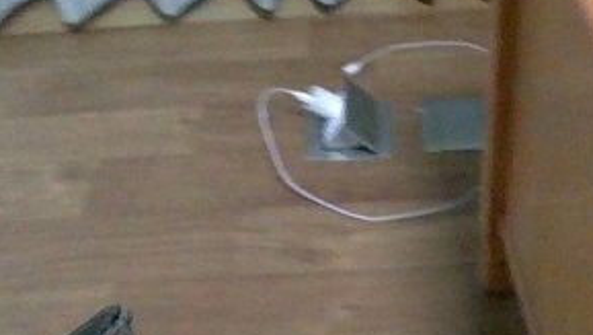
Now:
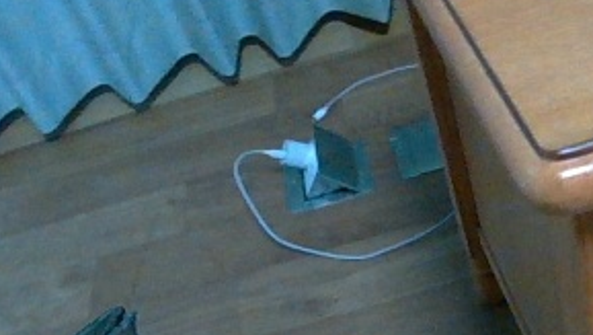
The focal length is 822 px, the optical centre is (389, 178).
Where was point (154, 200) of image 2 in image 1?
[168, 115]
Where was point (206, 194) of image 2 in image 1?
[222, 121]
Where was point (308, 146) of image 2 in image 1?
[336, 97]
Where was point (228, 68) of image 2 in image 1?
[267, 2]
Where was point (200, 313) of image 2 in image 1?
[195, 237]
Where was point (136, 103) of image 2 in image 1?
[166, 15]
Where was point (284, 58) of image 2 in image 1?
[324, 5]
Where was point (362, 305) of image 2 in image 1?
[362, 266]
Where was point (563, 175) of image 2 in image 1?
out of view
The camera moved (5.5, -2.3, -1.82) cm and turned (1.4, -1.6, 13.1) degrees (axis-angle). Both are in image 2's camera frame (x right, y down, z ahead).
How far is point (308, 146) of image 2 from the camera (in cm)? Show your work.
Same point in image 1: (336, 97)
Lens distortion: small
Corrected for the turn = (336, 97) rotated by (-1.4, 1.6, -13.1) degrees = (344, 129)
Disparity in x = 344 - 308 = 36 px
Pixels from centre = 344 - 389 = -45 px
Depth = (focal length × move right - pixels from centre × move ahead) / disparity = (822 × 5.5 - (-45) × (-1.82)) / 36 = (4521 - 81.9) / 36 = 4439.1 / 36 = 123.3 cm
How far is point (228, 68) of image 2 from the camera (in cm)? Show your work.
Same point in image 1: (267, 2)
Lens distortion: small
Corrected for the turn = (267, 2) rotated by (-1.4, 1.6, -13.1) degrees = (257, 53)
Disparity in x = 257 - 228 = 29 px
Pixels from centre = 257 - 389 = -132 px
Depth = (focal length × move right - pixels from centre × move ahead) / disparity = (822 × 5.5 - (-132) × (-1.82)) / 29 = (4521 - 240.24) / 29 = 4280.76 / 29 = 147.6 cm
